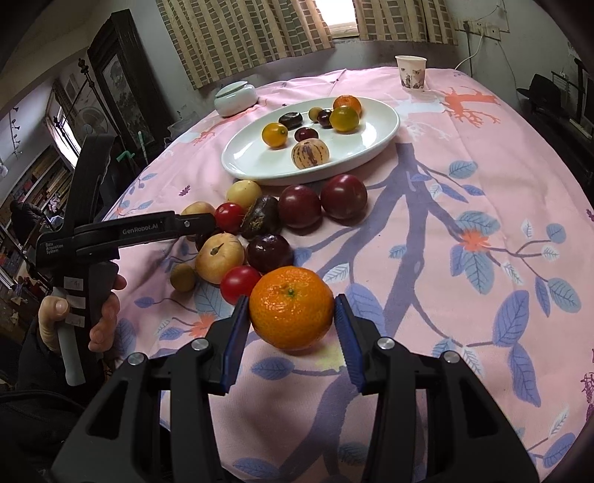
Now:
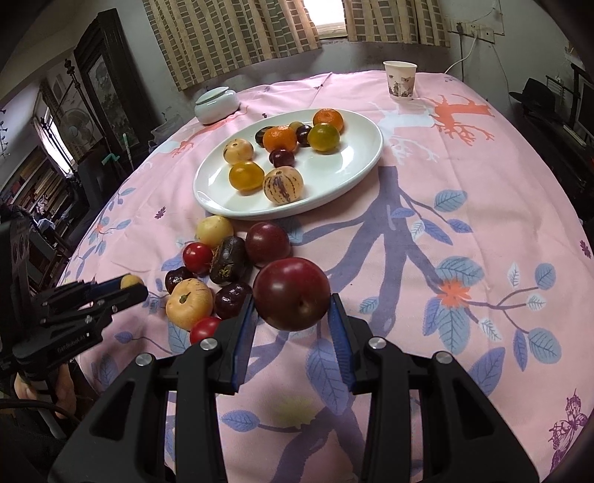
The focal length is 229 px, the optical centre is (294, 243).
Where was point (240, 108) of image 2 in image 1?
[258, 101]
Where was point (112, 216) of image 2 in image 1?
[133, 199]
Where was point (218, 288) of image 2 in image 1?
[248, 243]
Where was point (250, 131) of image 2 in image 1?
[273, 117]
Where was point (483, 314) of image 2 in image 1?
[503, 258]
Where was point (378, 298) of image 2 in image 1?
[406, 245]
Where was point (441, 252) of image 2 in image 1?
[459, 208]
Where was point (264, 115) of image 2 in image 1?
[285, 105]
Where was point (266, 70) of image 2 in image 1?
[280, 69]
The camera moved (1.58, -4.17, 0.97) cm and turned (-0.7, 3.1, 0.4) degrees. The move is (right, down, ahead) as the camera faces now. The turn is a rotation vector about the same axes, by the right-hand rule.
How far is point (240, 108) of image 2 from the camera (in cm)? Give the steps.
Match in image 1: (258, 101)
Lens distortion: too large to triangulate
Depth ≈ 58.4 cm
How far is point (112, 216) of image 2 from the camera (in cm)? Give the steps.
Match in image 1: (133, 199)
Lens distortion: too large to triangulate
Depth ≈ 38.3 cm
